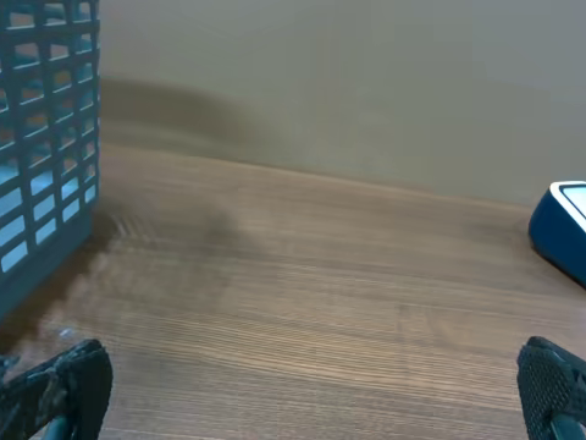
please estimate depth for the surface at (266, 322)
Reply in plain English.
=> The depth of the surface at (266, 322) is 33.4 centimetres.
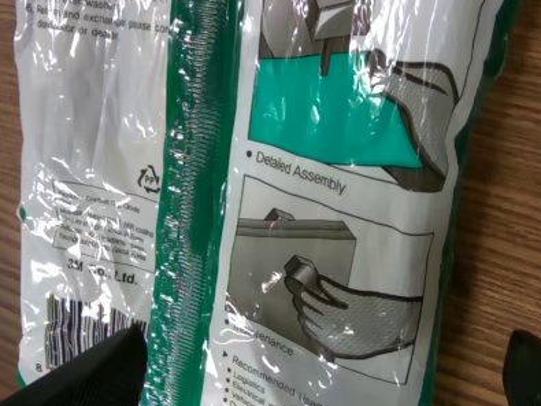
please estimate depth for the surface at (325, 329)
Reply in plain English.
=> The depth of the surface at (325, 329) is 10.6 centimetres.
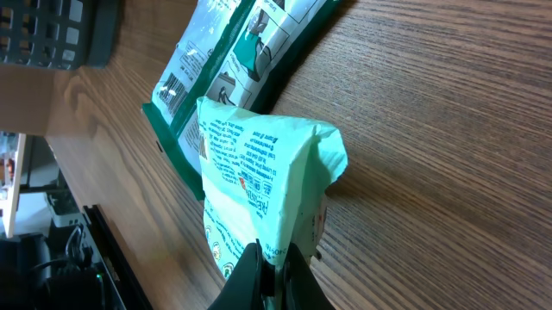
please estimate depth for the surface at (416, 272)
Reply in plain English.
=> The depth of the surface at (416, 272) is 14.6 centimetres.
